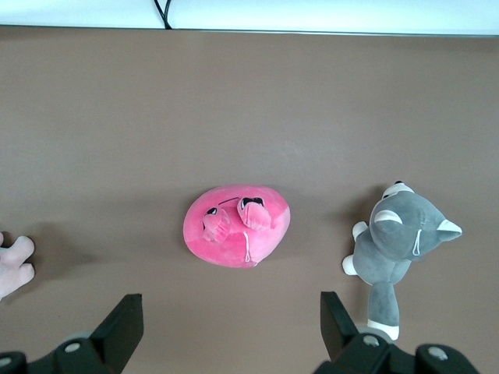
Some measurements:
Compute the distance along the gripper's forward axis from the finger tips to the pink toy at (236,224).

29.1 cm forward.

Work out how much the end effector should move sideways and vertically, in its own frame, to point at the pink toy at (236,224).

0.9 cm left and 2.8 cm down.

